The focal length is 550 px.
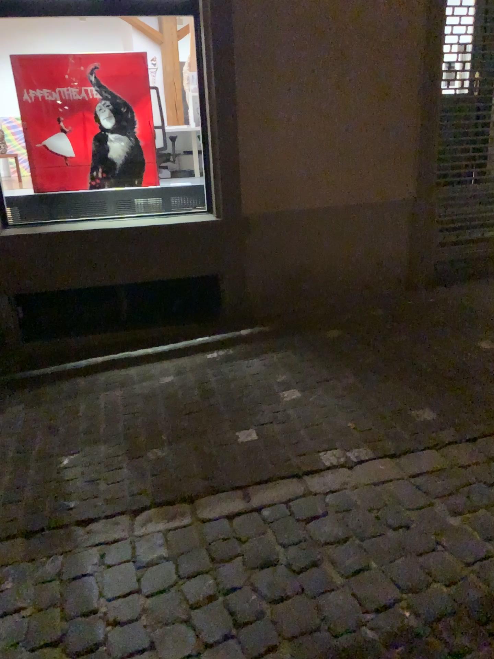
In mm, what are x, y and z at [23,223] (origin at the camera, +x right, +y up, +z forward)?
(-1563, 690, 3830)

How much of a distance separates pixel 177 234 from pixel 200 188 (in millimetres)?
495

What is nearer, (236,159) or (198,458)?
(198,458)

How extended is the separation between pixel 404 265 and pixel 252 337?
55.1 inches

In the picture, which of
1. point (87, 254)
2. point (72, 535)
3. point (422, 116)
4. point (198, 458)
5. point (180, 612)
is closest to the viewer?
point (180, 612)

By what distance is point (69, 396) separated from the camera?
331 centimetres

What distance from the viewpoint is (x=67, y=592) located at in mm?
1907

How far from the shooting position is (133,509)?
2.29 m

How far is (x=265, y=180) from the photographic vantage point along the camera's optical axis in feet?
12.7

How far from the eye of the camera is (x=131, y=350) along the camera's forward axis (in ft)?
12.7

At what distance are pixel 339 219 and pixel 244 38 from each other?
4.57 ft

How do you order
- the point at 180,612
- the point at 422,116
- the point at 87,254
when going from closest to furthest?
1. the point at 180,612
2. the point at 87,254
3. the point at 422,116

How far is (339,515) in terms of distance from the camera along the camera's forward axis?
2139mm

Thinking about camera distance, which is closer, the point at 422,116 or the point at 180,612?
the point at 180,612

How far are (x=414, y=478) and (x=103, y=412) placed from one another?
5.62ft

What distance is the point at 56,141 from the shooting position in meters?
3.85

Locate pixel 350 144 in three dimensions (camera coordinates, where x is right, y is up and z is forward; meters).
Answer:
(0.75, 1.28, 3.93)

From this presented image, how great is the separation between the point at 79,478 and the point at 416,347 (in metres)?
2.14

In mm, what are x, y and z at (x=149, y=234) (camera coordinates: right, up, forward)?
(-673, 612, 3799)

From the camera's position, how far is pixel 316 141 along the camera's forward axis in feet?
12.7

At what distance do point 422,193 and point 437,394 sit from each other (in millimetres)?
1907

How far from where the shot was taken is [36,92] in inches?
148

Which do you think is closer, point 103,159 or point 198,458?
point 198,458
